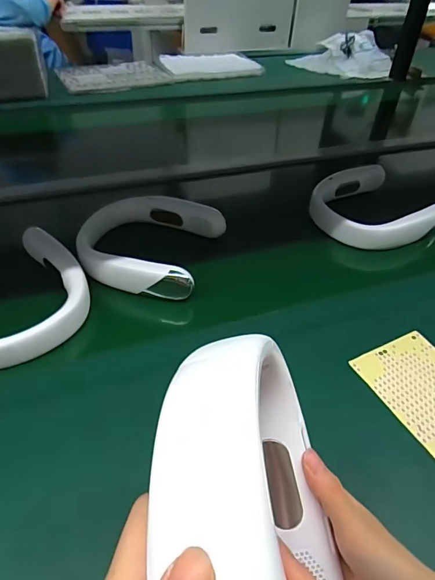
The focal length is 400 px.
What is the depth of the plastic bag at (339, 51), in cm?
140.4
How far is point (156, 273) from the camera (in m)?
0.588
